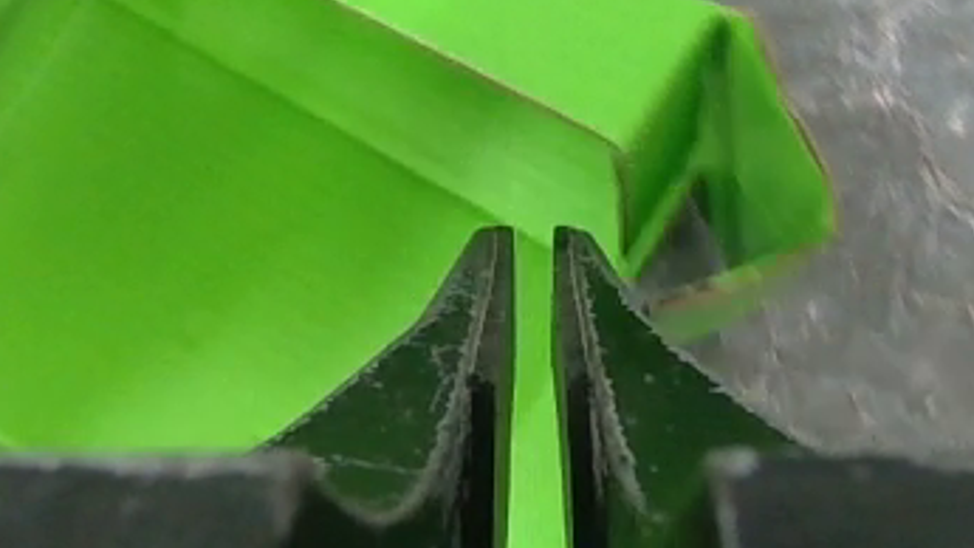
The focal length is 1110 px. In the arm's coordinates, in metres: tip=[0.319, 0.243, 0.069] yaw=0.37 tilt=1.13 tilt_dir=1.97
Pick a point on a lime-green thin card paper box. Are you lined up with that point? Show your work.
Lime-green thin card paper box: at (145, 196)
Going straight down, the gripper lands at: (550, 291)
Gap right in the picture: about -0.077 m
Gap up in the picture: about 0.019 m
Picture right, in the arm's axes = (cos(yaw), sin(yaw)) = (cos(0.37), sin(0.37)) = (0.932, 0.362)
Picture up, in the arm's axes = (-sin(yaw), cos(yaw)) = (-0.362, 0.932)
Move = gap right * picture right + gap up * picture up = -0.077 * (0.932, 0.362) + 0.019 * (-0.362, 0.932) = (-0.079, -0.010) m
New position = tip + move = (0.319, 0.243) + (-0.079, -0.010) = (0.240, 0.233) m
Distance to move = sqrt((-0.079)^2 + (-0.010)^2) = 0.080 m
Lined up (within 0.02 m)? 0.080 >= 0.02, so no
